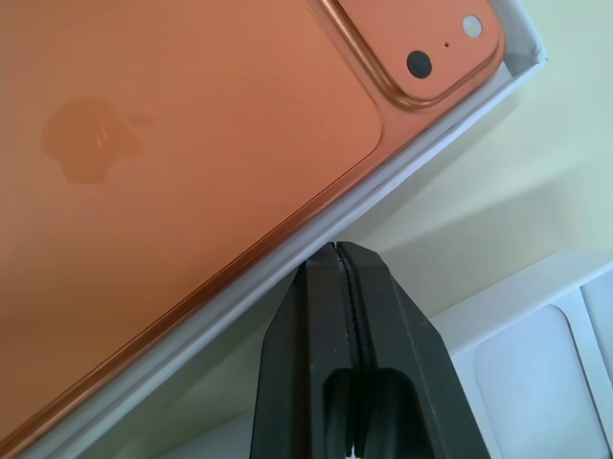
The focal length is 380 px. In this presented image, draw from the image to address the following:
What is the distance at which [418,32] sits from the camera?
0.291 feet

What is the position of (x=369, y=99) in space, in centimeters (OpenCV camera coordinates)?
(1.6, -3.0, 8.7)

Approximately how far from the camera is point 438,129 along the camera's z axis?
92mm

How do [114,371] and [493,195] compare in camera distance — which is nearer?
[114,371]

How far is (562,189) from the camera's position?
12.1 cm

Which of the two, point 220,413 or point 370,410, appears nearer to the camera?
point 370,410

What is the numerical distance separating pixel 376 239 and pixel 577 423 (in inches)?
3.03

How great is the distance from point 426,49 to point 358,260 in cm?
5.4

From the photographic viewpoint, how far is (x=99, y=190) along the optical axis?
7.7 centimetres

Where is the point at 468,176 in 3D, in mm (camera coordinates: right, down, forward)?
(50, -16, 112)

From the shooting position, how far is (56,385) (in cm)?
7.3

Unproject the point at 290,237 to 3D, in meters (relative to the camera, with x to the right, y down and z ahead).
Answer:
(-0.002, 0.002, 0.081)

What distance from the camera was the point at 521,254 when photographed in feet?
0.379

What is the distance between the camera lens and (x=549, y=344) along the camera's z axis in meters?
0.107

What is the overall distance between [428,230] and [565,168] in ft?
0.179

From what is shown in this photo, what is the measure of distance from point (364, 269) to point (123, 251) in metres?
0.050

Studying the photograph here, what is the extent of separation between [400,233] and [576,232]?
62mm

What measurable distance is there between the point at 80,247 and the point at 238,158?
3.7 cm

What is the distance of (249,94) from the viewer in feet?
0.273

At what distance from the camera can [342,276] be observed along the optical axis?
2.94 inches

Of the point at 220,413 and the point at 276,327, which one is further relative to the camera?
the point at 220,413
